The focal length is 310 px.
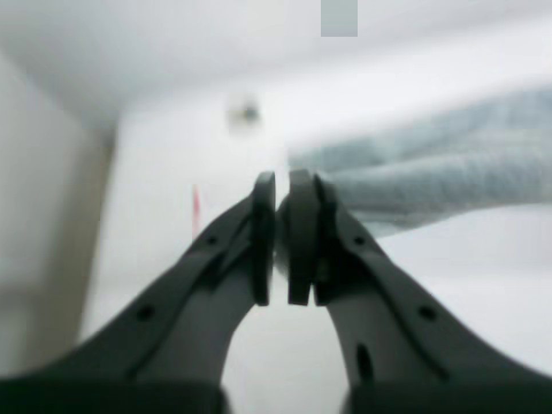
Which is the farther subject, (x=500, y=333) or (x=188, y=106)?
(x=188, y=106)

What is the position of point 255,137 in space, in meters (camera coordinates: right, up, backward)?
(-0.033, 0.112, -0.507)

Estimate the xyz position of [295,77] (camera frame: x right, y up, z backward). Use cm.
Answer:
(3.6, 22.6, -54.9)

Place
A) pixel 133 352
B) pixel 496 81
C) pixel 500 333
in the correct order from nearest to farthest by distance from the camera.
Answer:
pixel 133 352
pixel 500 333
pixel 496 81

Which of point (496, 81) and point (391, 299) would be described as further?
point (496, 81)

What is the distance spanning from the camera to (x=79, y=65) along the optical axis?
0.589m

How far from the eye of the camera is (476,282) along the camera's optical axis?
32.3cm

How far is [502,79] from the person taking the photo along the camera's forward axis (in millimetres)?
437

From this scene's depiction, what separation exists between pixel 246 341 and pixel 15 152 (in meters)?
0.533

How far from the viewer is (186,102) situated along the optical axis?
592mm

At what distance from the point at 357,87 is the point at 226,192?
10.60 inches

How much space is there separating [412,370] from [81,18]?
26.03 inches

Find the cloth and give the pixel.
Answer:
(462,165)

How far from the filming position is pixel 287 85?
1.791ft

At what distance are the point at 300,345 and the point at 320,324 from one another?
0.032m

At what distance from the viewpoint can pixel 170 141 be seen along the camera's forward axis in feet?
1.808

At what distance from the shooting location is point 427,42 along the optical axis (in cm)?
50.8

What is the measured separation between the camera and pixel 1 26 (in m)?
0.523
